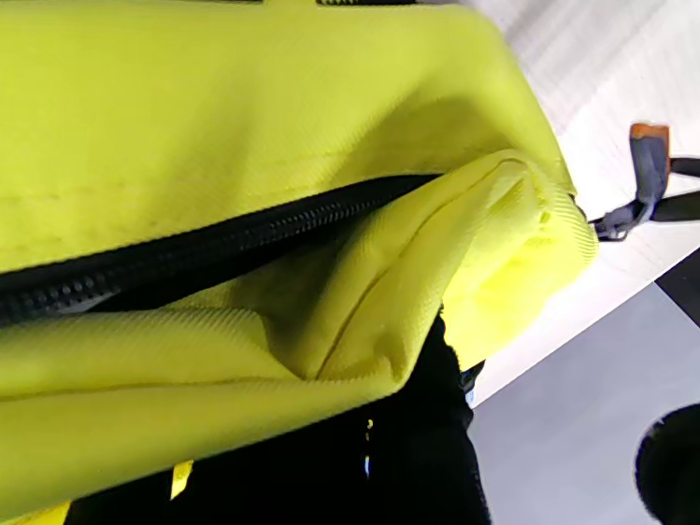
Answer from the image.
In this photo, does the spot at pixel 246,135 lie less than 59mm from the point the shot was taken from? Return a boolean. False
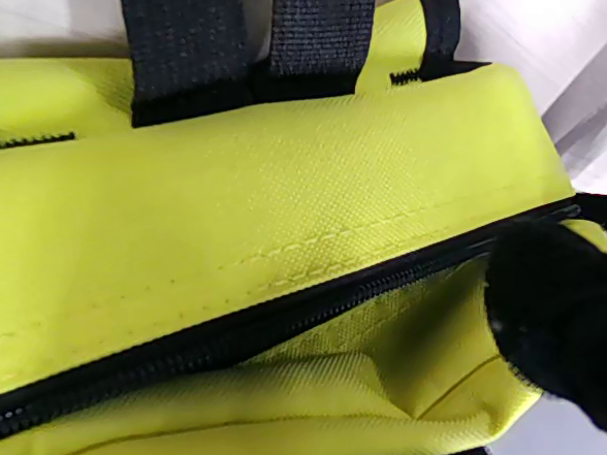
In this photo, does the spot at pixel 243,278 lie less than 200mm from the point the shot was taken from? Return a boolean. True
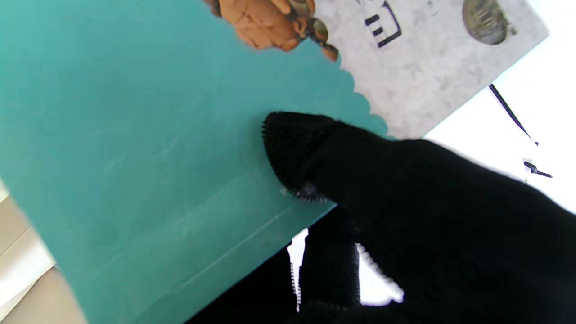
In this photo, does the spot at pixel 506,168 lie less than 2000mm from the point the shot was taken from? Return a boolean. True
